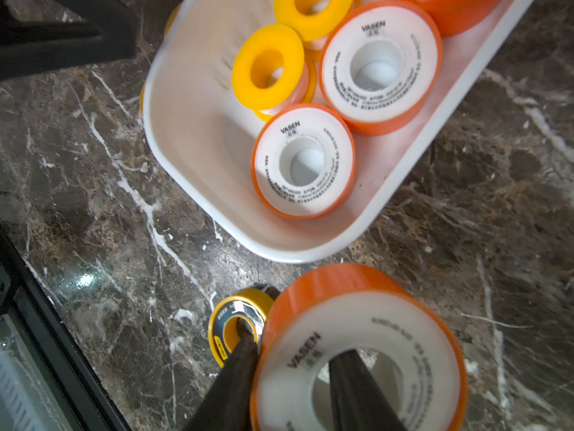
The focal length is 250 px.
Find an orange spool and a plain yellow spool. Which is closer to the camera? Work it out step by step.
Orange spool: pixel (355, 297), depth ≈ 7.7 cm
Plain yellow spool: pixel (305, 25), depth ≈ 16.9 cm
Depths: 7.7 < 16.9
Answer: orange spool
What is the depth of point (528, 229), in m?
0.15
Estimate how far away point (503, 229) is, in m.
0.15
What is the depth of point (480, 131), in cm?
15.7
